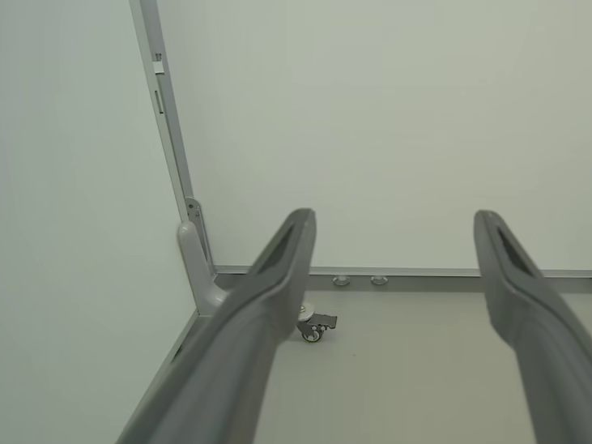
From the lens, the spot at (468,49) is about 59.1 centimetres away.
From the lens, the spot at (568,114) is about 60.4 centimetres away.
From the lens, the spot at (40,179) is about 43.5 centimetres away.
